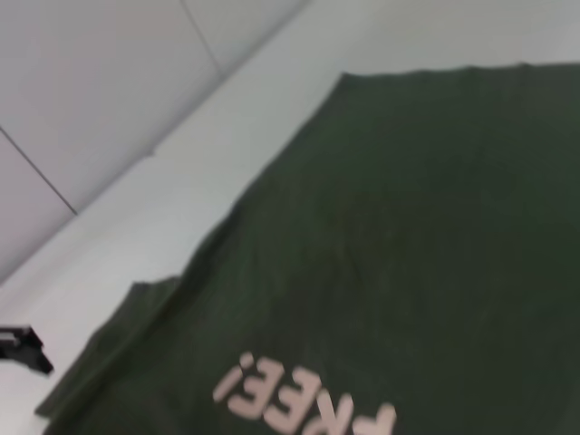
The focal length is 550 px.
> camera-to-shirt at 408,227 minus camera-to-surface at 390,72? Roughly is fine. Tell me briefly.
Just about -28 centimeters.
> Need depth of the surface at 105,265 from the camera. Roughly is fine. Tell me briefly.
About 76 centimeters.
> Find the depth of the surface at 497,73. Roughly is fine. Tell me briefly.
About 71 centimeters from the camera.
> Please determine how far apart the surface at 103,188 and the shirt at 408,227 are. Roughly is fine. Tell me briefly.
It's about 60 centimeters.
